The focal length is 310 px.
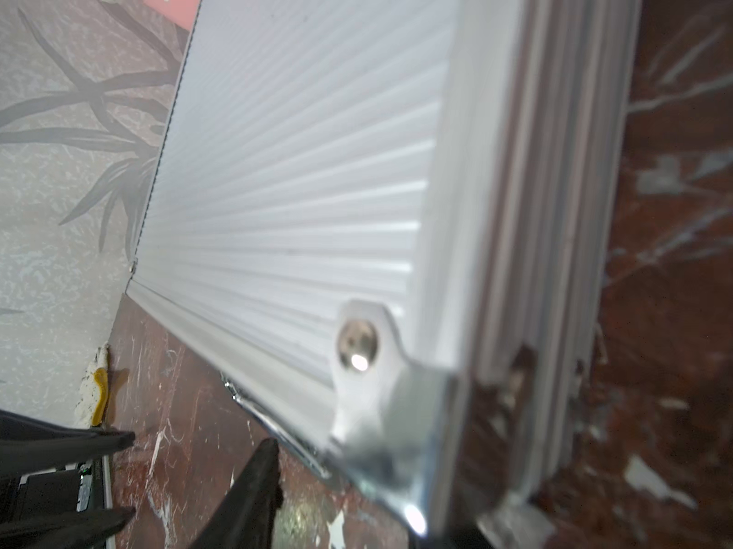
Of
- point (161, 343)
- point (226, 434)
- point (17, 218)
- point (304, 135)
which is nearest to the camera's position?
point (304, 135)

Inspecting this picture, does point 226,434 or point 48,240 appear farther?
point 48,240

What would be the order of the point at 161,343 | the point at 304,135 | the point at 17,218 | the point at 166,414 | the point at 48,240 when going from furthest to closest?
1. the point at 48,240
2. the point at 17,218
3. the point at 161,343
4. the point at 166,414
5. the point at 304,135

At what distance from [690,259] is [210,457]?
0.229 m

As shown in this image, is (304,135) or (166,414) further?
(166,414)

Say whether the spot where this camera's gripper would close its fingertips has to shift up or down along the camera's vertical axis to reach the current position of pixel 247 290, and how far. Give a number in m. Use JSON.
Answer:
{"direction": "up", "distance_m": 0.048}

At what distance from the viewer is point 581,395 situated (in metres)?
0.077

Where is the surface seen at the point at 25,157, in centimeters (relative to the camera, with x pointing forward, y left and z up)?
(45.8, 56.5, 18.1)

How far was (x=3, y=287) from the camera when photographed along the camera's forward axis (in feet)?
1.550

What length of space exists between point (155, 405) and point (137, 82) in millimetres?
568

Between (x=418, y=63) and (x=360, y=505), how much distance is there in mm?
122

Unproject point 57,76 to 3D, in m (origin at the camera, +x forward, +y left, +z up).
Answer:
(0.464, 0.512, 0.307)

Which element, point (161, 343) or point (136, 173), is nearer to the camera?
point (161, 343)

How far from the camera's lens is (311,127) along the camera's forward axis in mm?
61

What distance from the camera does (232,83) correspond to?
10.1 cm

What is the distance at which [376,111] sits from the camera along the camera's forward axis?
0.050 metres

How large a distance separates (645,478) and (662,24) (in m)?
0.097

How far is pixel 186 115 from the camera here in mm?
143

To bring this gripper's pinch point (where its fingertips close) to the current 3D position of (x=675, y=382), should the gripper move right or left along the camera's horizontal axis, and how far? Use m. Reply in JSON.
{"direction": "right", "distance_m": 0.070}

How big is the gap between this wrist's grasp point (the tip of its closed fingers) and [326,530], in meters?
0.045

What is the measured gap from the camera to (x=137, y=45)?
1.724ft

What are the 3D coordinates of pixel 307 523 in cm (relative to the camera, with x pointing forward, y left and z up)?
(12.2, 2.4, -9.4)

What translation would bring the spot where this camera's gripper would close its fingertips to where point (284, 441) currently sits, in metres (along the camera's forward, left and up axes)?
(0.045, 0.030, -0.021)

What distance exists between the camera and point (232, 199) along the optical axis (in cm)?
8.0

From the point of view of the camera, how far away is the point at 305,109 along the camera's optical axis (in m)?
0.064

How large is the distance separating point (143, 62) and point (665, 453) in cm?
77.6

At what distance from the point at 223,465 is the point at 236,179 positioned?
6.50 inches
